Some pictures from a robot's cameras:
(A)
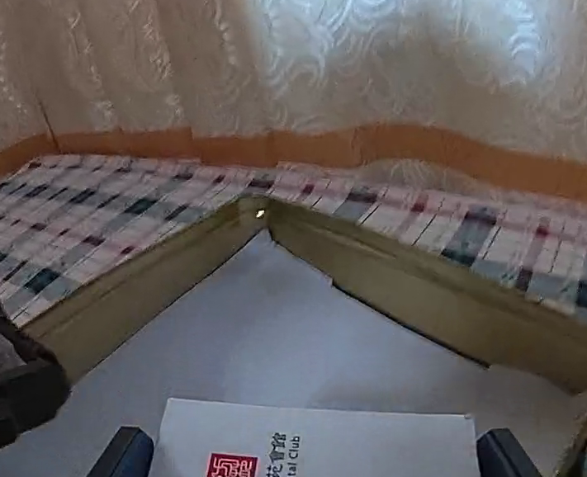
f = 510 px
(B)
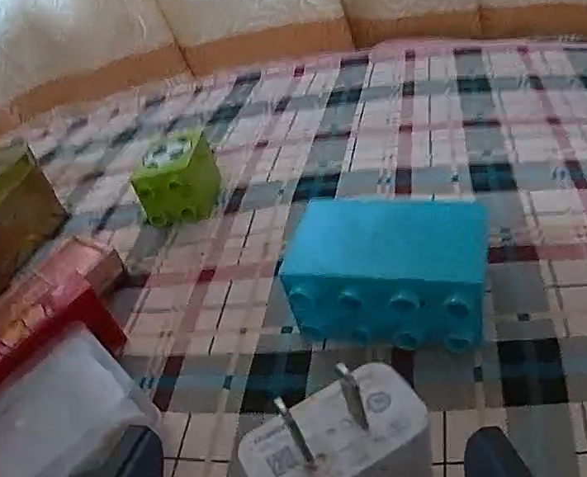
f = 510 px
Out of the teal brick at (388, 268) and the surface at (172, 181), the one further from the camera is the surface at (172, 181).
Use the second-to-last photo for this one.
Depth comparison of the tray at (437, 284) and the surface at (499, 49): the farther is the surface at (499, 49).
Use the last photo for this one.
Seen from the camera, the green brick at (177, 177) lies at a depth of 24 cm.
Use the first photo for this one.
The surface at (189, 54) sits 40 cm from the camera.
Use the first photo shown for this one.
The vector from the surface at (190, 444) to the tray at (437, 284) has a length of 13 cm.
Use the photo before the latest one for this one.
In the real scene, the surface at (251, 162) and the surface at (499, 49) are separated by 22 cm, point to point.
